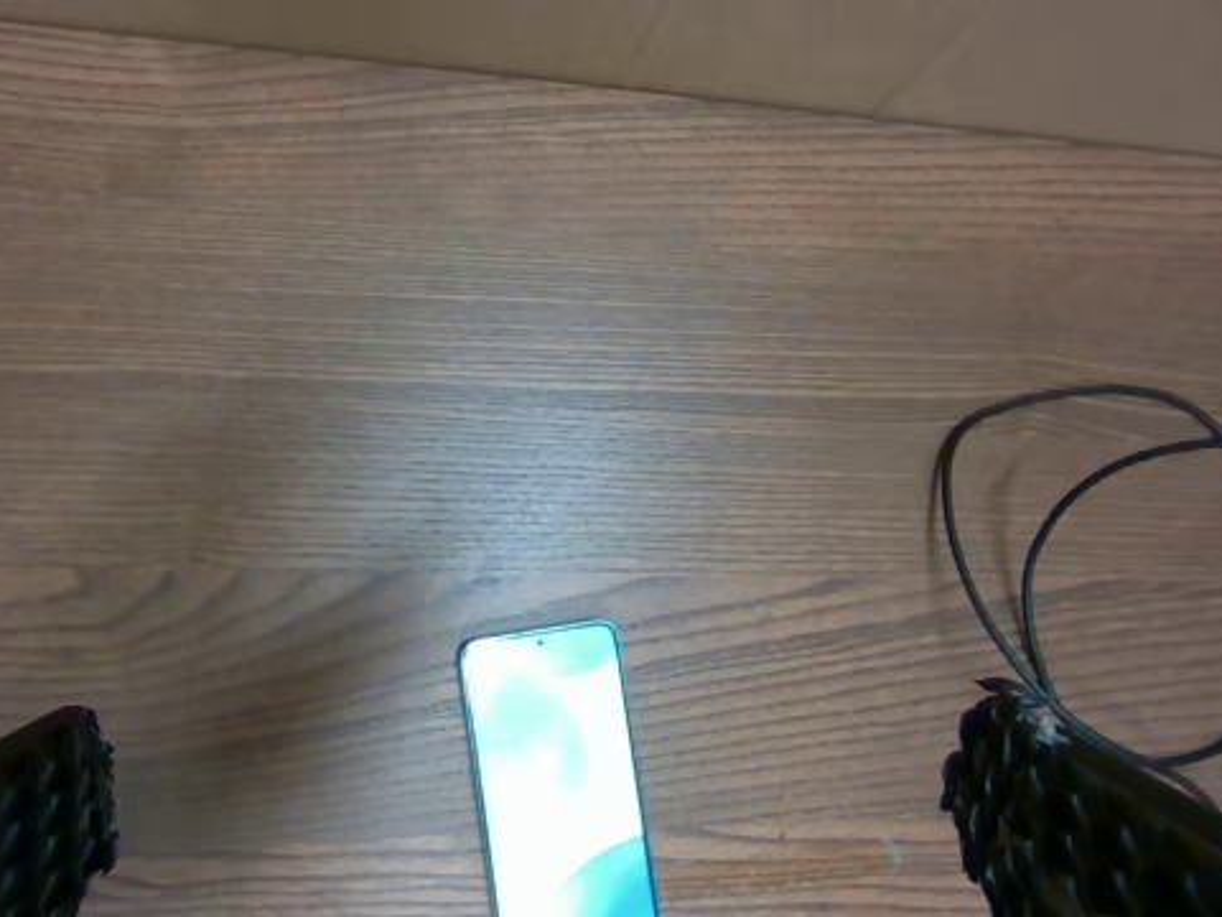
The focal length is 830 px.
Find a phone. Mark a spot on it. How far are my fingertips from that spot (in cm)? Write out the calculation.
Where the fingertips would meet: pixel (500, 753), depth ≈ 9.5 cm
Phone: pixel (543, 676), depth ≈ 38.6 cm
Ahead = object depth - fingertip depth = 38.6 - 9.5 = 29.1 cm
Right of the fingertips ≈ 1.7 cm
Down from the fingertips ≈ 6.7 cm
Straight-line distance = √(ahead² + right² + down²) = √(29.1² + 1.7² + 6.7²) = 29.9 cm
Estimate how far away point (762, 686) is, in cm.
41.3
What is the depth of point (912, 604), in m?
0.433
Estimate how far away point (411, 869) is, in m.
0.374
